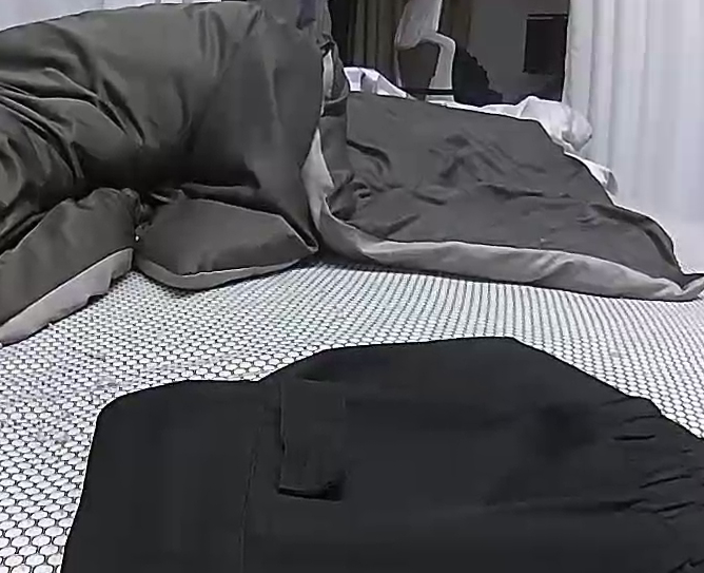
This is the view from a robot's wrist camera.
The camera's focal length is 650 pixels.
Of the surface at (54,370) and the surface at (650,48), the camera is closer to the surface at (54,370).
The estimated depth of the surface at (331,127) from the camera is 809 millimetres.
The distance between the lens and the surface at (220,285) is 640 millimetres.
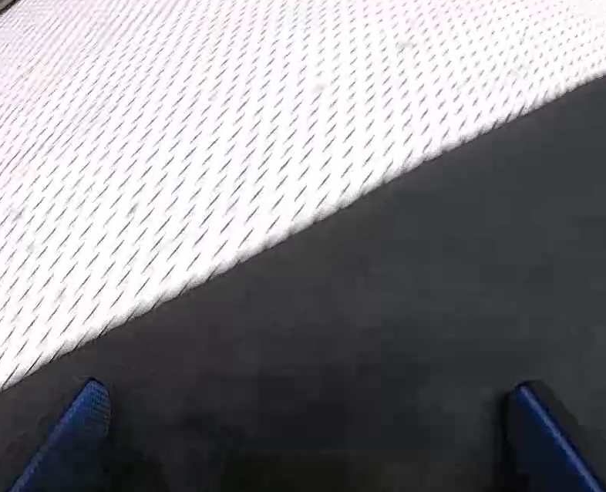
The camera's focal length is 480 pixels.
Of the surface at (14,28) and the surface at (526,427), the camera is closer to the surface at (526,427).
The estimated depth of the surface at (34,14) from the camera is 268 millimetres.
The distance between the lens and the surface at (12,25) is 263 millimetres.
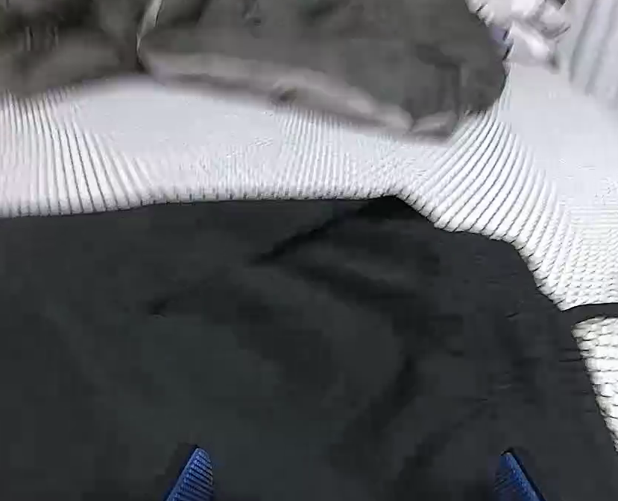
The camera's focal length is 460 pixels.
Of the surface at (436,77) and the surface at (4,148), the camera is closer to the surface at (4,148).
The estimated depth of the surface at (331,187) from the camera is 425 millimetres.
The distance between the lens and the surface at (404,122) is 533 millimetres.
